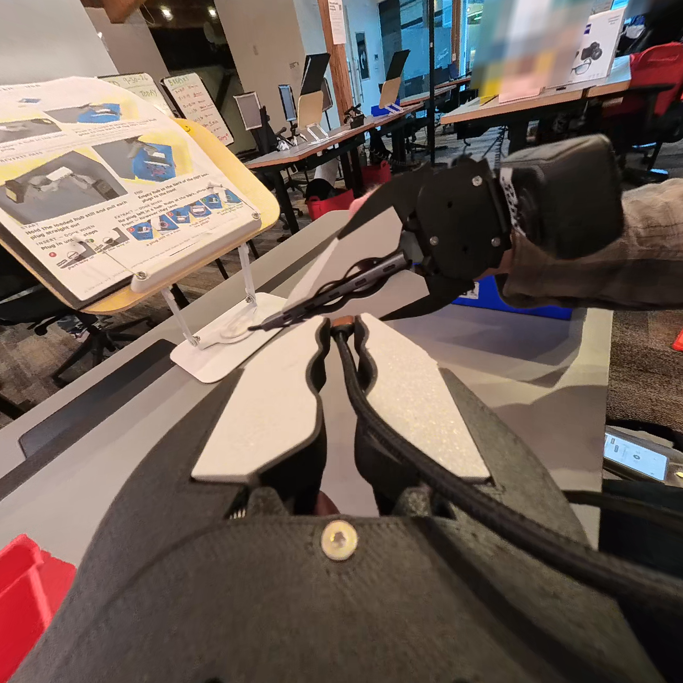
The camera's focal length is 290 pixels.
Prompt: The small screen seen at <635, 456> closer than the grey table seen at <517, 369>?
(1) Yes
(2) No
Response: (2)

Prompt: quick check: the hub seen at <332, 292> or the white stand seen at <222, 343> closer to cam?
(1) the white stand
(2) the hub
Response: (2)

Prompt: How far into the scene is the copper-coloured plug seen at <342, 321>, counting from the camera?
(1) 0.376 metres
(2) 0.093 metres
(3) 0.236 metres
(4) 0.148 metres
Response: (4)

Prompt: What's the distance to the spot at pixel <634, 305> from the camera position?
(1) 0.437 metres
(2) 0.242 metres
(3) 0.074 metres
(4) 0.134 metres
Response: (2)

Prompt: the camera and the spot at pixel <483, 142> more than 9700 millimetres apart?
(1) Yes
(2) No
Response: (2)

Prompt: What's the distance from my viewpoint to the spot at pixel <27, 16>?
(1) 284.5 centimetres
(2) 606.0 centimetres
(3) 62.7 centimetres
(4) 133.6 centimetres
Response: (1)

